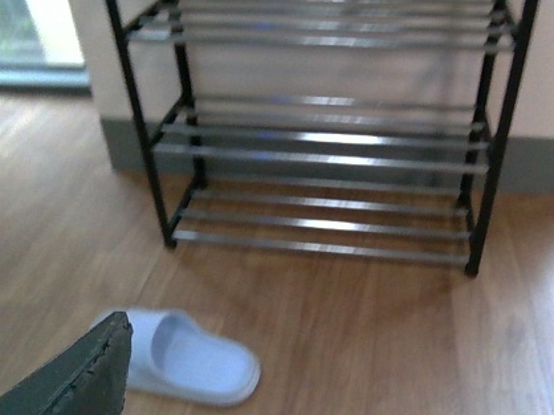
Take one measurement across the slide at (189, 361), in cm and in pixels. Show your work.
True size ≈ 9.7 cm
Opposite edges: (182, 400), (197, 323)
Size in pixels = sqrt((197 - 182)^2 + (400 - 323)^2) = 78 px
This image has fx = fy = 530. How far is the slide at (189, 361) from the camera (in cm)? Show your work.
Distance = focal length * true size / size in pixels = 530 * 9.7 / 78 = 65.9 cm
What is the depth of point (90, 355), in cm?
8.3
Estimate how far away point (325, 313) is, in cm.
72.7
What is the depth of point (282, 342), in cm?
69.5
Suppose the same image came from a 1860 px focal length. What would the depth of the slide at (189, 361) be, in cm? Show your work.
Distance = focal length * true size / size in pixels = 1860 * 9.7 / 78 = 231.3 cm
